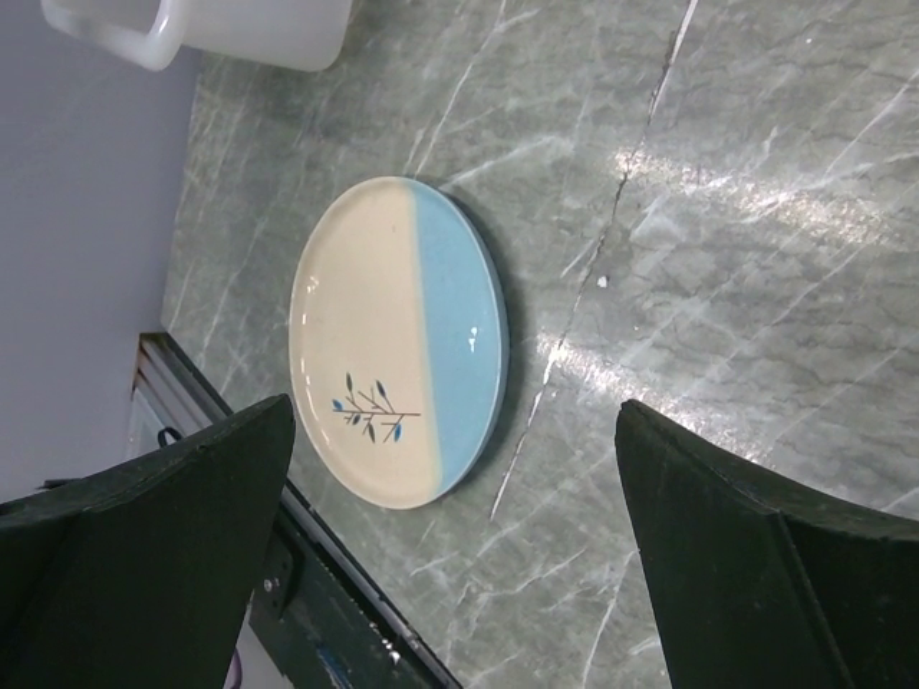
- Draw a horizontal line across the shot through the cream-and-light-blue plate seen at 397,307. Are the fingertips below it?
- Yes.
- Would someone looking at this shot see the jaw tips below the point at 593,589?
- No.
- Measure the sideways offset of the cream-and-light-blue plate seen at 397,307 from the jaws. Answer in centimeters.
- About 4.2cm left, I think.
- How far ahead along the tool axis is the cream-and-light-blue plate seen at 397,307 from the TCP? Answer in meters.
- I'd say 0.162m.
